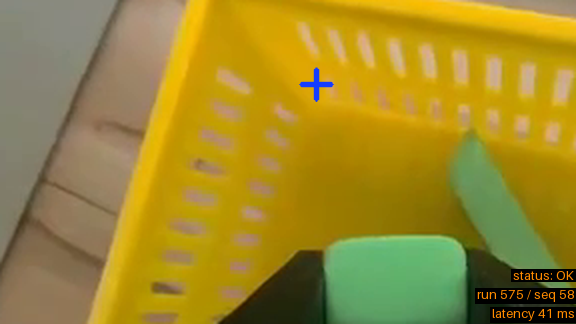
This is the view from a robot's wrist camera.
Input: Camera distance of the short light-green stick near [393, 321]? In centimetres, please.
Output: 9.3 centimeters.
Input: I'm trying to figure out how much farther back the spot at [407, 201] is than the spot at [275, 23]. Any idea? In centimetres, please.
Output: 2.6 centimeters.
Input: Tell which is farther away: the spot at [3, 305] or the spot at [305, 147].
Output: The spot at [3, 305].
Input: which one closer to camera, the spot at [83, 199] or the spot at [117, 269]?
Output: The spot at [117, 269].
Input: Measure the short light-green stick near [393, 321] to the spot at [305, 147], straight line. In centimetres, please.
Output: 9.0 centimeters.
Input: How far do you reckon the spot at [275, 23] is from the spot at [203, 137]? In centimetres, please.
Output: 2.9 centimeters.
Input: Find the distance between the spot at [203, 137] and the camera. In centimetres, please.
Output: 14.5 centimeters.
